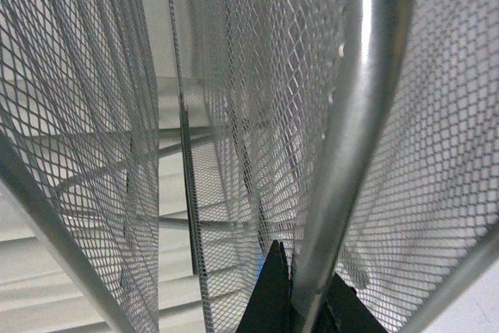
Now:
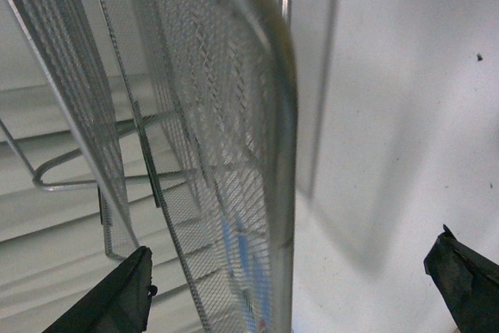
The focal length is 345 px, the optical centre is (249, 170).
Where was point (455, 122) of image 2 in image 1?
out of view
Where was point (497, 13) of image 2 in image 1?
out of view
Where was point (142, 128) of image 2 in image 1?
[183, 144]
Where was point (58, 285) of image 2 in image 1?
[67, 287]
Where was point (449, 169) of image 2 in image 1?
out of view
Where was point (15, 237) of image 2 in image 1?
[25, 236]
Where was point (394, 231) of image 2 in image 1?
out of view
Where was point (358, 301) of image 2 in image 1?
out of view
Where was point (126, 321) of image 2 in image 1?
on the gripper
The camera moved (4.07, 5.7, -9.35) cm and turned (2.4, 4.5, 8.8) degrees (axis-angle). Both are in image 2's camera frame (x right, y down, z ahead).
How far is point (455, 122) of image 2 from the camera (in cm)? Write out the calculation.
Same point in image 1: out of view, so can't triangulate
Depth ≈ 15.1 cm
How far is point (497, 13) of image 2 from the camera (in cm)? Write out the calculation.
Same point in image 1: out of view, so can't triangulate
Depth ≈ 12.2 cm
